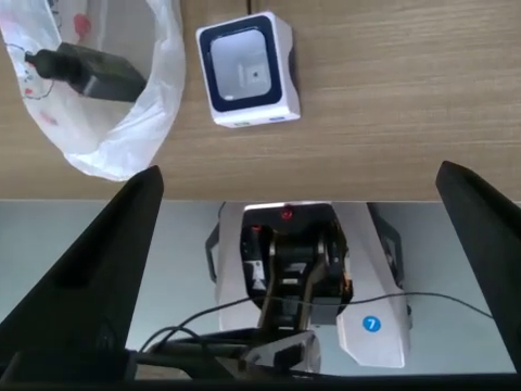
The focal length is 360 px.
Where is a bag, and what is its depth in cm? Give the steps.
Position in the image: (89, 136)
Endpoints: (21, 90), (181, 90)
Size in pixels = 181 - 21 = 160 px
Physical size ≈ 21.7 cm
Depth = focal length × physical size / size in pixels = 360 × 21.7 / 160 = 48.8 cm
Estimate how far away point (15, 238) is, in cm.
161.5
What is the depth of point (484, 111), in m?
0.358
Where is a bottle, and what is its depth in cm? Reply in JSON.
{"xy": [99, 74], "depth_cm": 42.1}
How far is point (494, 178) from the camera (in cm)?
36.4
